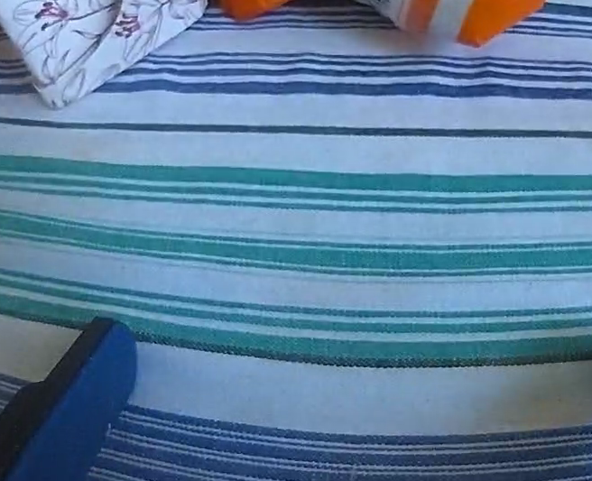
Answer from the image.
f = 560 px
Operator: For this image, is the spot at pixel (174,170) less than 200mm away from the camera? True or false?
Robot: true
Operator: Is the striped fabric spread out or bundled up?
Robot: Spread out
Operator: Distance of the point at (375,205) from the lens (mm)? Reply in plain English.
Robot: The depth at the point at (375,205) is 134mm.
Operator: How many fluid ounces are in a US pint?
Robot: 16 fluid ounces
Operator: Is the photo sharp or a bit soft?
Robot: A bit soft
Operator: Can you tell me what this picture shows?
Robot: A striped cloth in white, green and blue is spread out, with a white floral-patterned item and some orange items at the top edge and a blue and black gripper part at the lower left.
